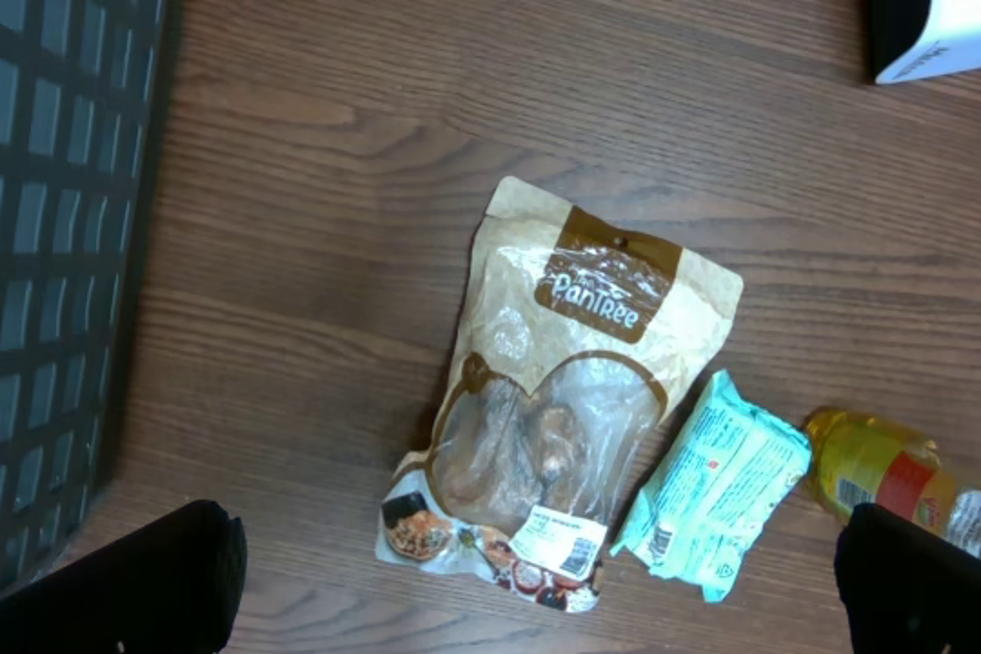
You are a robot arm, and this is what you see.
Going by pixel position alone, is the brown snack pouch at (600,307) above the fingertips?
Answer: yes
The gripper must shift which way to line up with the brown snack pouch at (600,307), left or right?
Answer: right
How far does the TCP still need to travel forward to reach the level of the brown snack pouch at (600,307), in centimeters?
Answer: approx. 23.6 cm
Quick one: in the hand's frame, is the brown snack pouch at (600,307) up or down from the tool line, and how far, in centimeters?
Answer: down: 6.5 cm
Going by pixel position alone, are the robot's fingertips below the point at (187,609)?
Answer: no
